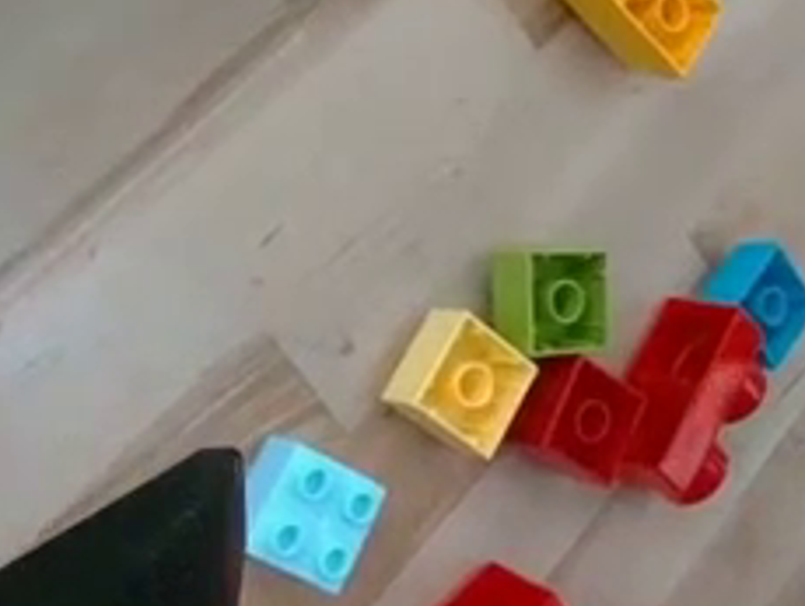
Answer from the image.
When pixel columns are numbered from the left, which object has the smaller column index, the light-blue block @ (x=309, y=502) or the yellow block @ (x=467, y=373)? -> The light-blue block
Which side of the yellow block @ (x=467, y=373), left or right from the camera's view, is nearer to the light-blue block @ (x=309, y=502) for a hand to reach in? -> Left
